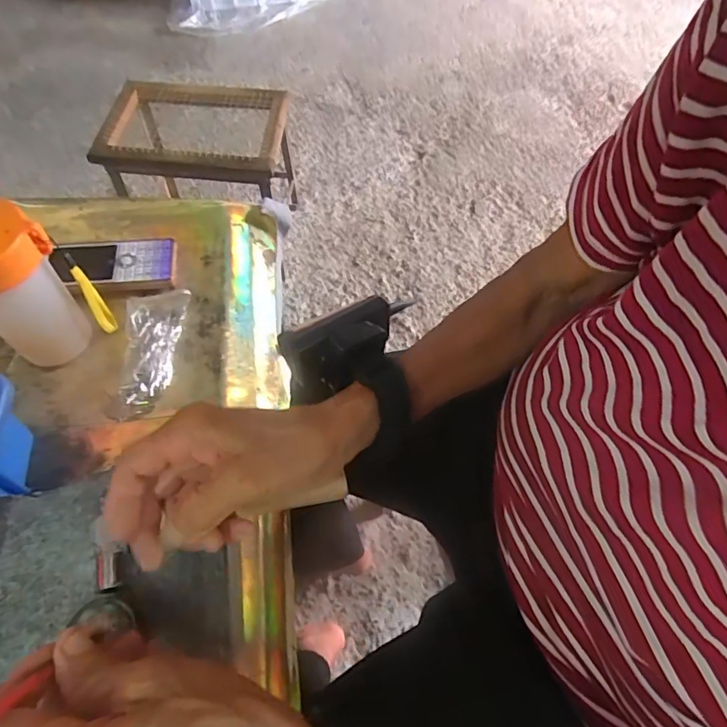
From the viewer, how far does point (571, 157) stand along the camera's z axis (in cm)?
143.3

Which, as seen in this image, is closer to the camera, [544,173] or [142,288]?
[142,288]

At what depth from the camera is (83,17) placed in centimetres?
178.4

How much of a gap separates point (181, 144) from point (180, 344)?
1295 millimetres

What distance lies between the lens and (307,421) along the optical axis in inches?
9.98

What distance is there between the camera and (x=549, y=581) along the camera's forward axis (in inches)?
11.49

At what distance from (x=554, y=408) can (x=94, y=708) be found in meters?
0.249

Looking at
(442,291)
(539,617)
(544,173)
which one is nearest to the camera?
(539,617)

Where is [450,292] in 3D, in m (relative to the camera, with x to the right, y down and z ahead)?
(0.202, -0.165, 1.173)

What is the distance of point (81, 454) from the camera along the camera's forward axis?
0.392 metres

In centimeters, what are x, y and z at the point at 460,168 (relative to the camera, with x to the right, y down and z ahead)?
(27.2, -54.7, 141.5)

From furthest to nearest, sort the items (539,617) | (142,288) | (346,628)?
(346,628), (142,288), (539,617)

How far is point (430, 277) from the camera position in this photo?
120.9 cm

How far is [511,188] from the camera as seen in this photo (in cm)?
138.0

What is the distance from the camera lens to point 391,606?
83.5 centimetres

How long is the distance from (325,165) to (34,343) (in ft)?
3.813

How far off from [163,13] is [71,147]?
871mm

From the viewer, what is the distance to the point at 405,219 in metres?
1.307

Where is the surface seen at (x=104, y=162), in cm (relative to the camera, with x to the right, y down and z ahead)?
(-48.5, -37.7, 93.9)

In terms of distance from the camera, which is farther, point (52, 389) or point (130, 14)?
point (130, 14)

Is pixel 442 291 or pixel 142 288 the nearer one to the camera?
pixel 142 288

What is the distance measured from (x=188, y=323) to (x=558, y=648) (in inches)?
14.95

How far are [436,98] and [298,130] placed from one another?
0.455 m
